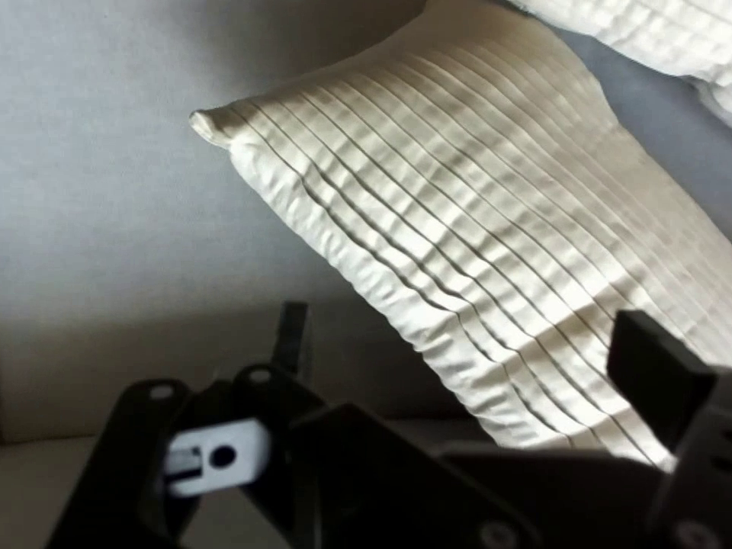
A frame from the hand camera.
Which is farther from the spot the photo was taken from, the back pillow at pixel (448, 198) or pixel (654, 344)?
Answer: back pillow at pixel (448, 198)
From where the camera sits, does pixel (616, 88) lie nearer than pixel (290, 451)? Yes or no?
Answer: No.
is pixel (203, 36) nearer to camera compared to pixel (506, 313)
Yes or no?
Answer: No.
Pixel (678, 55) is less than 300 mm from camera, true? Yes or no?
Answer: No.
